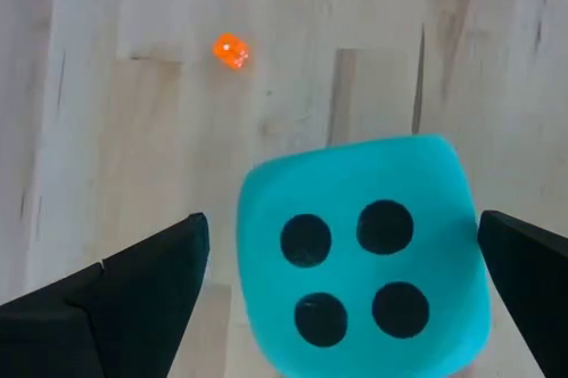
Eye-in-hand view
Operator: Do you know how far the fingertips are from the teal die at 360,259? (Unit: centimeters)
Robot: Close to 1.0 centimeters.
